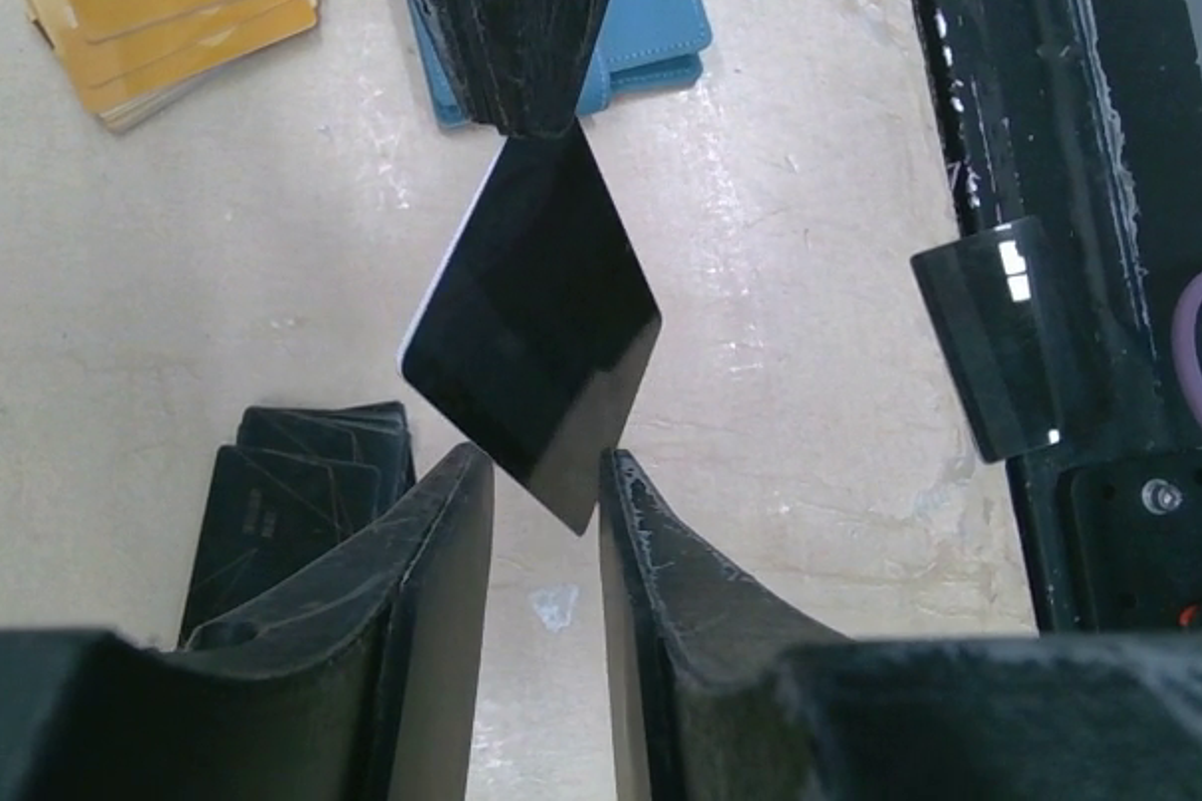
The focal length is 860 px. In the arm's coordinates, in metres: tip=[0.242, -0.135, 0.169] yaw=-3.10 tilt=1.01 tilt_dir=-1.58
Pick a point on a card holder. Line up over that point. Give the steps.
Card holder: at (654, 30)
Spot straight below the gripper: (526, 472)
Offset right in the picture ≈ 0.044 m
Offset up in the picture ≈ 0.160 m
Picture right, in the arm's axes = (cos(yaw), sin(yaw)) = (cos(-3.10), sin(-3.10)) = (-0.999, -0.042)
Picture up, in the arm's axes = (-sin(yaw), cos(yaw)) = (0.042, -0.999)
Move = offset right × picture right + offset up × picture up = 0.044 × (-0.999, -0.042) + 0.160 × (0.042, -0.999) = (-0.037, -0.162) m
Target = tip + move = (0.242, -0.135) + (-0.037, -0.162) = (0.205, -0.297) m
Distance to move = √((-0.037)² + (-0.162)²) = 0.166 m
Lined up already (within 0.02 m)? 0.166 ≥ 0.02, so no
